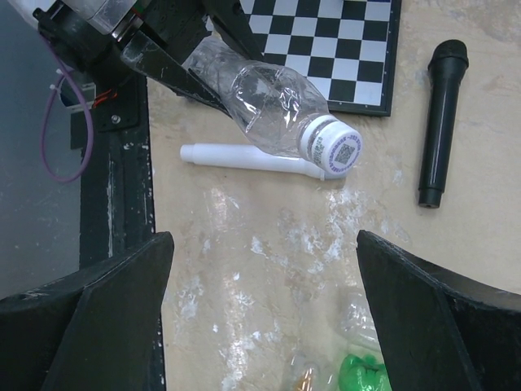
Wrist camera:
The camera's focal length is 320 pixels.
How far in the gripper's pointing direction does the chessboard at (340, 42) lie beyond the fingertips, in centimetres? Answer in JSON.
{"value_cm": 40.1}
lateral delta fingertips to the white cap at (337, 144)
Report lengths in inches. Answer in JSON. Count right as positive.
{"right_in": 1.6}
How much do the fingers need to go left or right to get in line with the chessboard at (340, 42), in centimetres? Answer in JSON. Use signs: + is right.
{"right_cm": 11.0}
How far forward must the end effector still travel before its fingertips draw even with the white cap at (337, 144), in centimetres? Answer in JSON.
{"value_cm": 5.7}
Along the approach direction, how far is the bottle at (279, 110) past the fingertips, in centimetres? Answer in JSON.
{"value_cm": 9.4}
